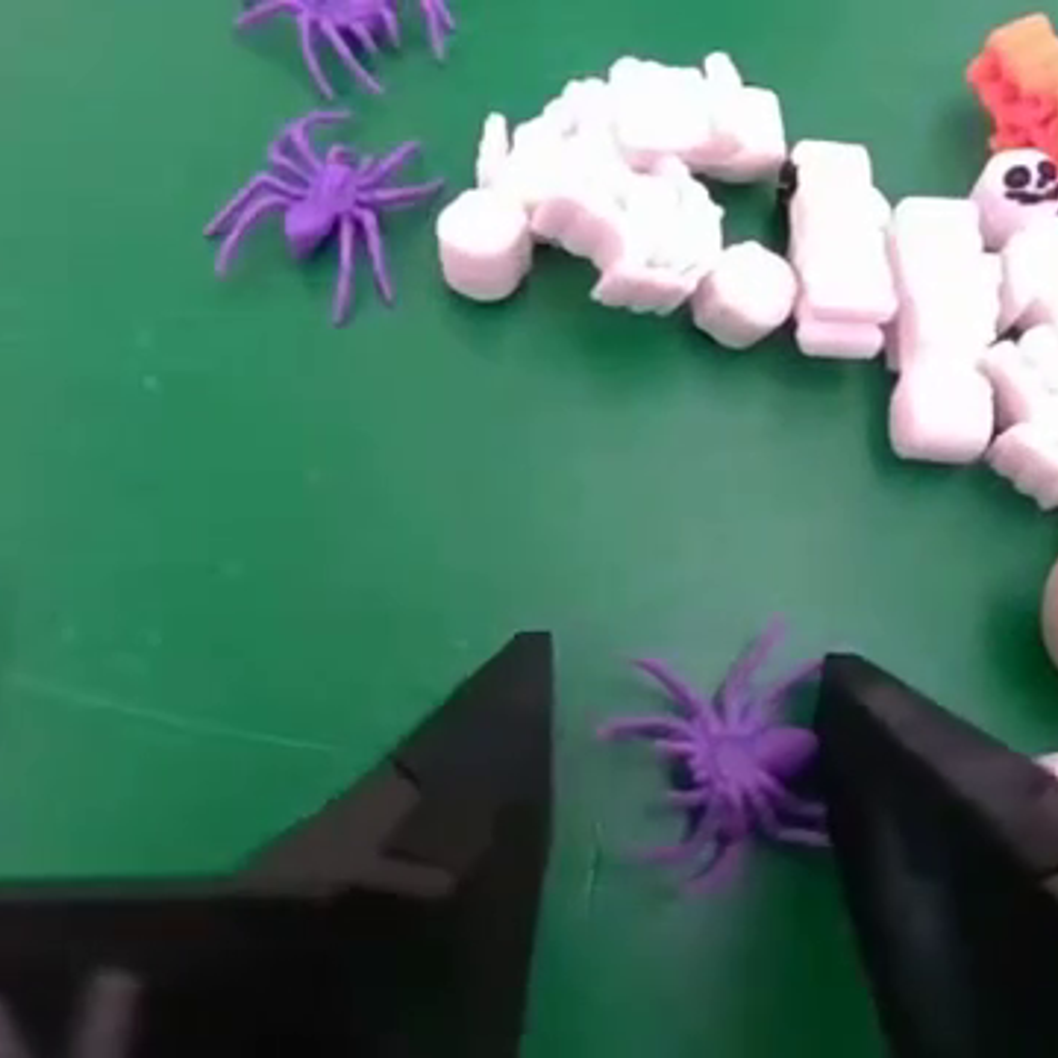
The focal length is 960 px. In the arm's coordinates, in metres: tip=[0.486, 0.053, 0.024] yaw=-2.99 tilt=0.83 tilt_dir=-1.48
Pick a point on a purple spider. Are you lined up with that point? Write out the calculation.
Purple spider: at (727, 759)
Where the gripper would land if lowered vertically: (677, 699)
Gap right in the picture ≈ 0.006 m
Gap up in the picture ≈ -0.007 m
Picture right, in the arm's axes = (cos(yaw), sin(yaw)) = (cos(-2.99), sin(-2.99)) = (-0.989, -0.151)
Picture up, in the arm's axes = (-sin(yaw), cos(yaw)) = (0.151, -0.989)
Move = gap right * picture right + gap up * picture up = 0.006 * (-0.989, -0.151) + (-0.007) * (0.151, -0.989) = (-0.007, 0.006) m
Goal = tip + move = (0.486, 0.053) + (-0.007, 0.006) = (0.479, 0.059) m
Distance to move = sqrt((-0.007)^2 + 0.006^2) = 0.009 m
Lined up (within 0.02 m)? 0.009 < 0.02, so yes
